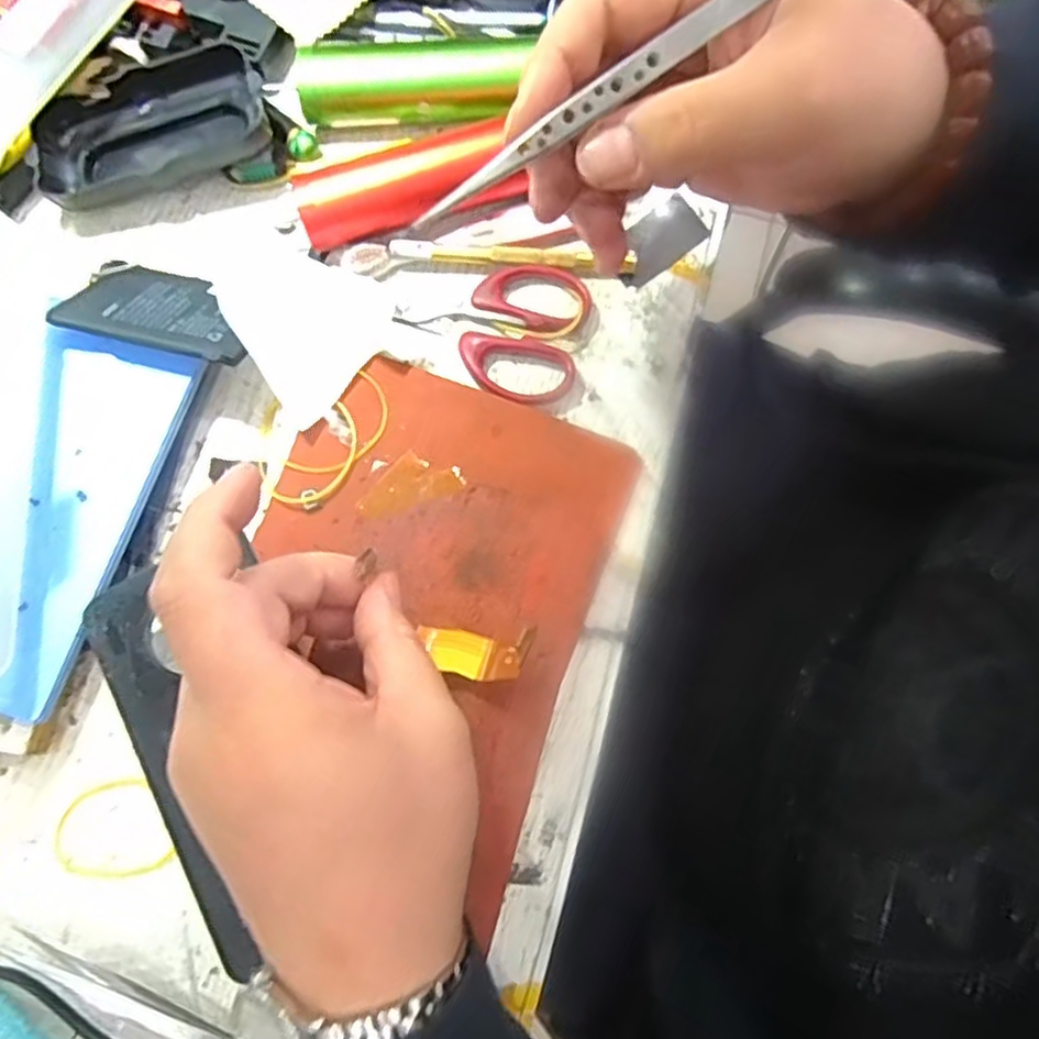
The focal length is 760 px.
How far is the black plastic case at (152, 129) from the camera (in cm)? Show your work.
Edges: (37, 167), (262, 97)
Real span ≈ 11.1 cm
Span in pixels = sqrt((262 - 37)^2 + (167 - 97)^2) = 236 px
Depth = focal length * real span / span in pixels = 760 * 11.1 / 236 = 35.7 cm
